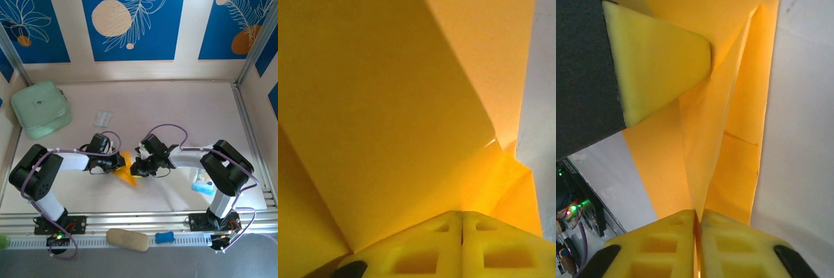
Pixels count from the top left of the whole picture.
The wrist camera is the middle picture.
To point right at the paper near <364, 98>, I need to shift 0.019 meters to the left and 0.049 meters up.
